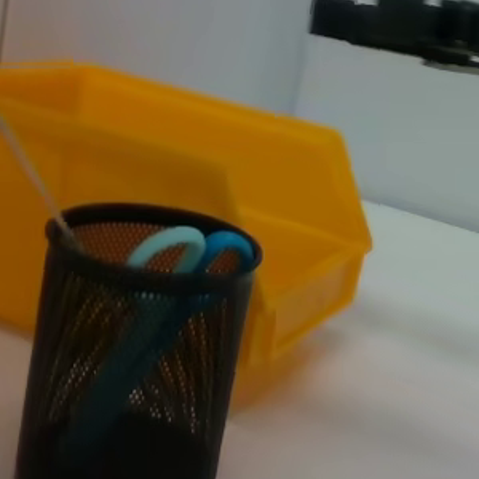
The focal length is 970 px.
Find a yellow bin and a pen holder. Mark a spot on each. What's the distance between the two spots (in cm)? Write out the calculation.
Yellow bin: pixel (109, 134), depth ~ 46.3 cm
Pen holder: pixel (133, 364), depth ~ 35.3 cm
Gap in the image plane ~ 9.3 cm
Depth gap = 46.3 - 35.3 = 11.0 cm
Total distance = sqrt(gap in the image plane**2 + depth gap**2) = sqrt(9.3**2 + 11.0**2) = 14.4 cm
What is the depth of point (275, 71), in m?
0.890
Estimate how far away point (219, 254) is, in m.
0.366
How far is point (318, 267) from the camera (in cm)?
51.0
